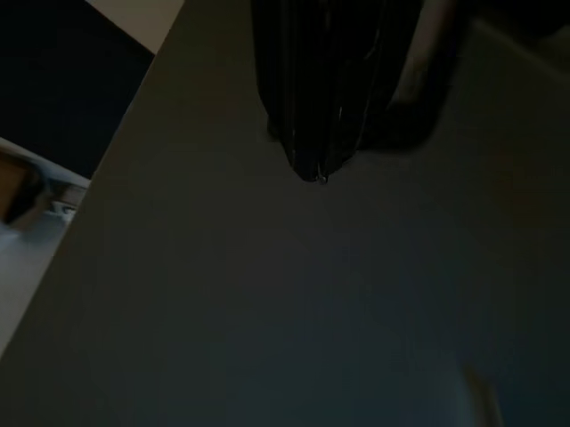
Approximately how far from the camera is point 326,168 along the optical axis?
3.83 inches

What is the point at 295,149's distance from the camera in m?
0.09

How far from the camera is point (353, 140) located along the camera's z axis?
3.39 inches
